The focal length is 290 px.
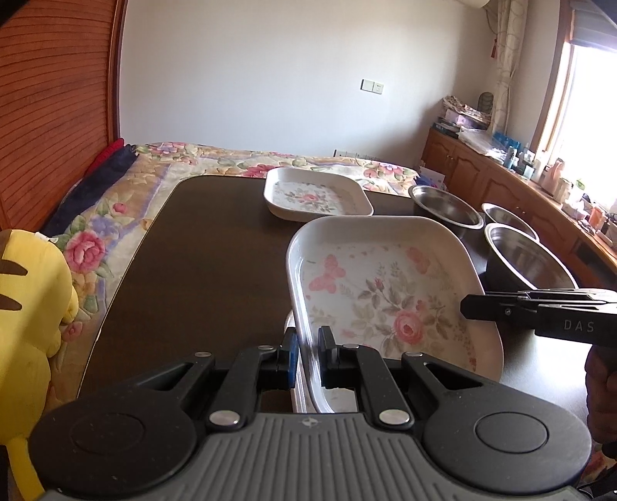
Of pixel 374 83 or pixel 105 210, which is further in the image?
pixel 374 83

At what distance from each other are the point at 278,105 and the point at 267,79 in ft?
0.696

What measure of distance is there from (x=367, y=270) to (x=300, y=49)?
202.9cm

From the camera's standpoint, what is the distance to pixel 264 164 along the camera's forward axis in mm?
1206

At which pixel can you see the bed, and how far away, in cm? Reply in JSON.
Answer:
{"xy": [115, 208], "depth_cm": 65.1}

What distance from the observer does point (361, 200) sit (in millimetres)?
405

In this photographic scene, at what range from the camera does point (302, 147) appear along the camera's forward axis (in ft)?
6.690

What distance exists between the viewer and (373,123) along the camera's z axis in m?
1.972

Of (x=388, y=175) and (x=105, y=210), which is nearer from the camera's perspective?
(x=105, y=210)

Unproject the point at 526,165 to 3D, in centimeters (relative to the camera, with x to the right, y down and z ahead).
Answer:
(137.2, -66.3, 138.0)

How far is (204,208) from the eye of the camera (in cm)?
34.8

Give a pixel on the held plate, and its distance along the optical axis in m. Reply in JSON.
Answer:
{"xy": [385, 293], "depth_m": 0.185}

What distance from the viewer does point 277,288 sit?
0.260 metres

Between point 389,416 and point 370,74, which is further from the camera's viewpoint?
point 370,74

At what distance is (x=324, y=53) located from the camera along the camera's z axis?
158.4cm

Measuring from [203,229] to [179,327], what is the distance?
14.2 cm

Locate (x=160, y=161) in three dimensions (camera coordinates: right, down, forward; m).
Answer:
(-0.622, -0.441, 0.999)

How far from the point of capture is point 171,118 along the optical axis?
5.549 ft

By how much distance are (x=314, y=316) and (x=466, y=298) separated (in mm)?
106
